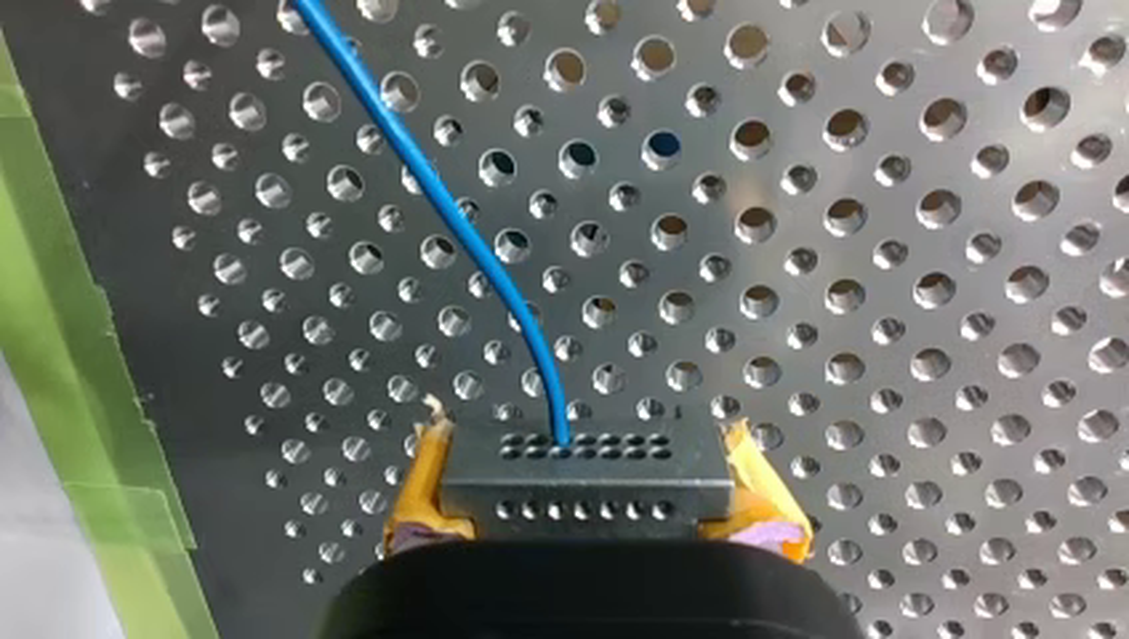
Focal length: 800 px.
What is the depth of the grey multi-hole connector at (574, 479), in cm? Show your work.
Real size ≈ 4.0 cm
Opposite edges: (443, 479), (730, 479)
Size in the image = 730 − 443 = 287 px
Depth = focal length × real size / size in the image = 800 × 4.0 / 287 = 11.1 cm
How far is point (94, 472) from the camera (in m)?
0.266
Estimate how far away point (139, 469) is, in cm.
26.2
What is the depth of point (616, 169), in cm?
19.0
